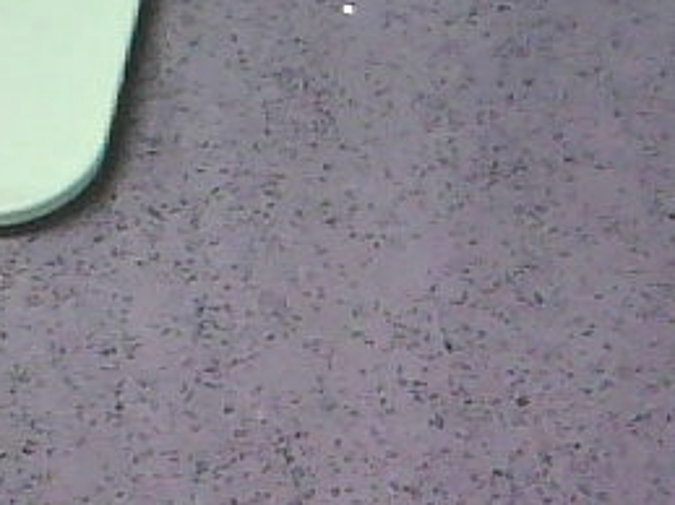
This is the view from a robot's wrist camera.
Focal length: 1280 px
> i need the depth for the spot at pixel (x=629, y=212)
I need it in mm. Answer in a sentence.
It's about 403 mm away.
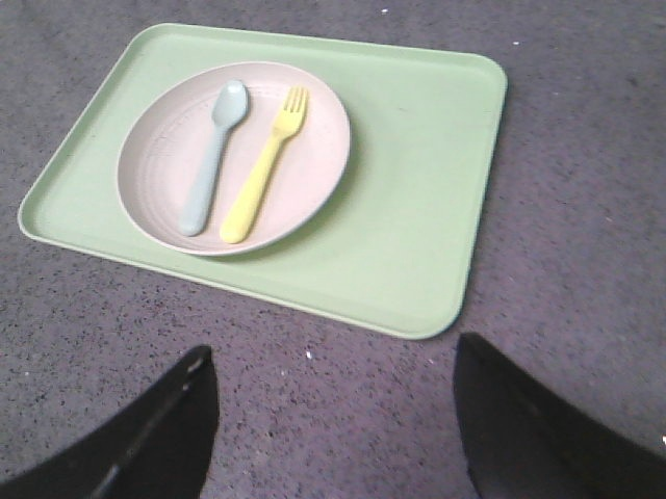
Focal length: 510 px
> i need the depth for the spot at pixel (x=628, y=20)
I need it in mm. Answer in a sentence.
It's about 466 mm away.
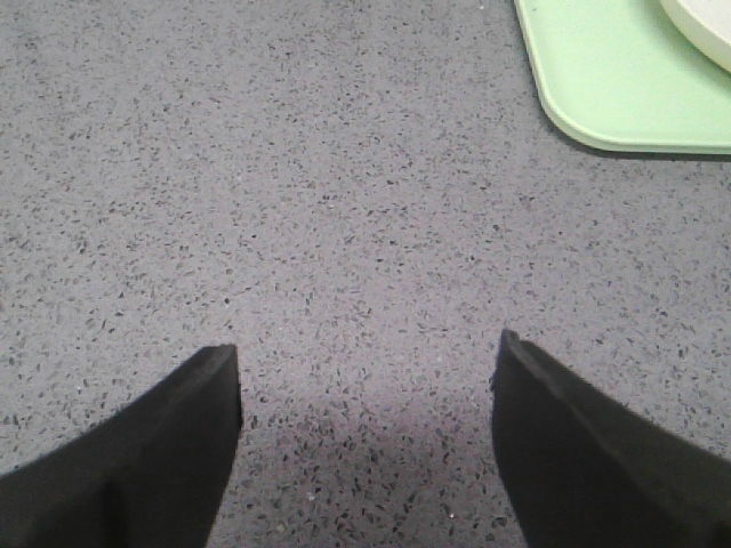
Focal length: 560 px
> i need the depth for the spot at pixel (x=644, y=361)
I need it in mm. Answer in a sentence.
It's about 226 mm away.
